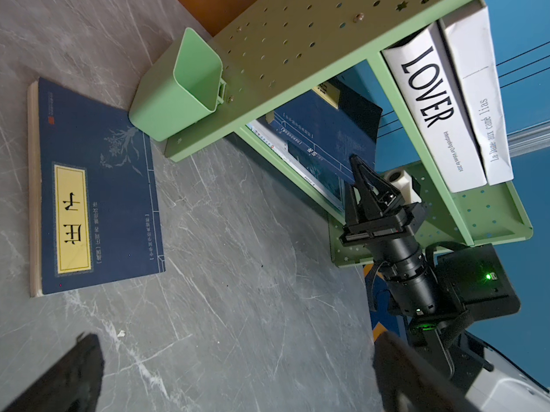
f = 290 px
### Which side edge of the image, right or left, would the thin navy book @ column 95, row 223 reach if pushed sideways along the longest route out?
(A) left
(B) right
B

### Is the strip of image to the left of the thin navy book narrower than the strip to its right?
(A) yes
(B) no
A

